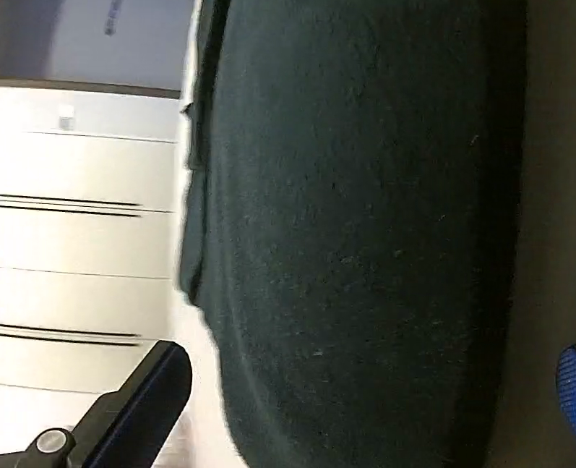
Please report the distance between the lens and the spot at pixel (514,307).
Around 114 millimetres
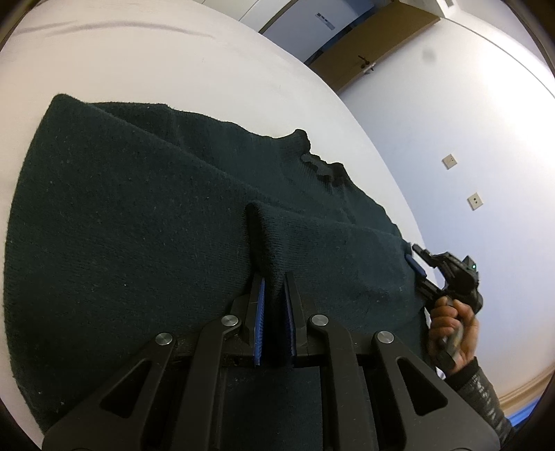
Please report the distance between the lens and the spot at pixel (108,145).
Around 95 millimetres
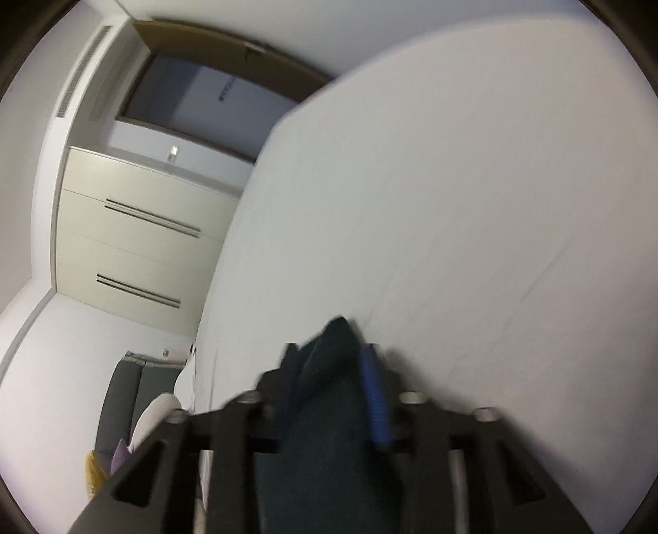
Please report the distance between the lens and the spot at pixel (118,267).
Around 2005 millimetres
